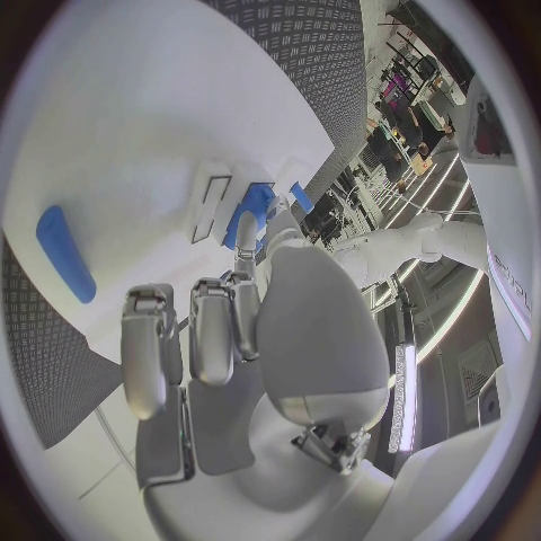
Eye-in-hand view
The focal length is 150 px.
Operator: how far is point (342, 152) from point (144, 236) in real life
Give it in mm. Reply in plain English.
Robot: Straight line: 439 millimetres.
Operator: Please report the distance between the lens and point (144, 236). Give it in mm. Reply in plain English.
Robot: Close to 85 millimetres.
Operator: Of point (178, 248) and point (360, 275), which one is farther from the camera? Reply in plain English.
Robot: point (360, 275)
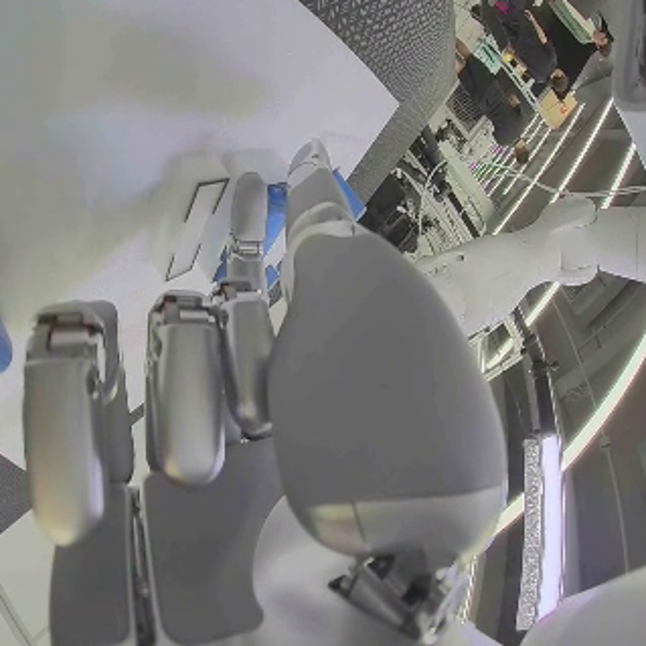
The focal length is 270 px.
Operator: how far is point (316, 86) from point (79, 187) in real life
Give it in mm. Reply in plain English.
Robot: Straight line: 126 millimetres.
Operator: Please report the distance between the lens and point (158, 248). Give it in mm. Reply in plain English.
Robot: Close to 113 millimetres.
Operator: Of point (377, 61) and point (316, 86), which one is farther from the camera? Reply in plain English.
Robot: point (377, 61)
